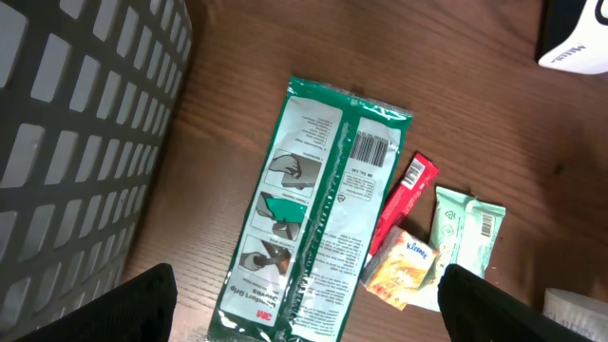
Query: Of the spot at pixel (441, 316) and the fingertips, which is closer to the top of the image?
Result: the fingertips
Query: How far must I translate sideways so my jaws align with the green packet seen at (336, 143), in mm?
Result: right: 32 mm
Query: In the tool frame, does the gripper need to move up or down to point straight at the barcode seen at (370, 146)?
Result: down
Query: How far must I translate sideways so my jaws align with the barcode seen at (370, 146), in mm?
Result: right: 69 mm
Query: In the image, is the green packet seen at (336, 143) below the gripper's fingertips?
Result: no
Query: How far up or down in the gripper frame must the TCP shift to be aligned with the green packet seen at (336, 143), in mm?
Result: down: 46 mm
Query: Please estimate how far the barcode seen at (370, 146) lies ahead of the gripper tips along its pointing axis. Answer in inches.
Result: 9.3 in
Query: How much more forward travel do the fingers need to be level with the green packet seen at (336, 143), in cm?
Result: 23.5 cm
